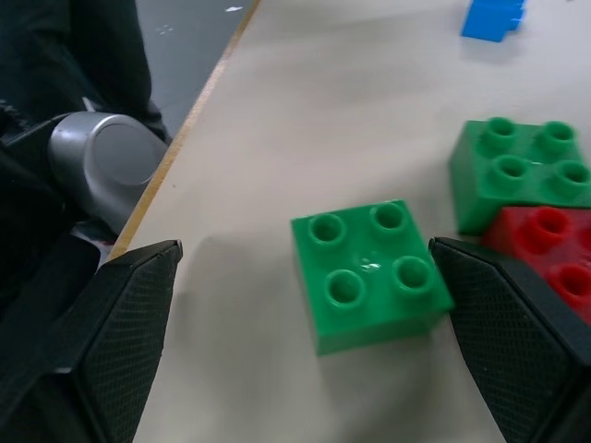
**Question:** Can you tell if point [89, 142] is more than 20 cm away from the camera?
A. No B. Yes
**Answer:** B

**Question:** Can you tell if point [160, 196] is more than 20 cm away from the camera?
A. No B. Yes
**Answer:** A

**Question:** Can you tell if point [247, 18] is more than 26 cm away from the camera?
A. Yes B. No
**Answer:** B

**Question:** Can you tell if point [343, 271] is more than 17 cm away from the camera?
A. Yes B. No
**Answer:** B

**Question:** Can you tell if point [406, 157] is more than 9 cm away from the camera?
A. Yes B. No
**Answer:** A

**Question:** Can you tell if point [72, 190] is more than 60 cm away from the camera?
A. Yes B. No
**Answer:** B

